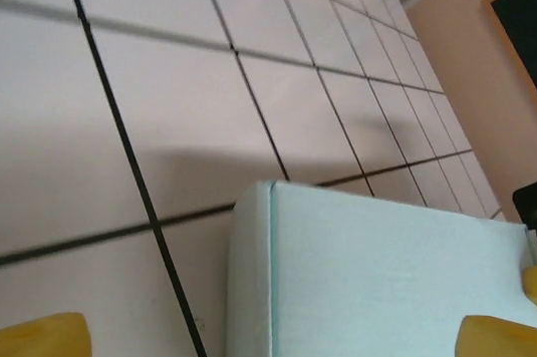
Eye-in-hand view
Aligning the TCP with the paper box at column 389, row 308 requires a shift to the right.
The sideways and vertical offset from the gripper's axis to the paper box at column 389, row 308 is 4.8 centimeters right and 4.2 centimeters down.
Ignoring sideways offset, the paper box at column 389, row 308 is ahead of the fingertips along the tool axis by 5.4 centimeters.
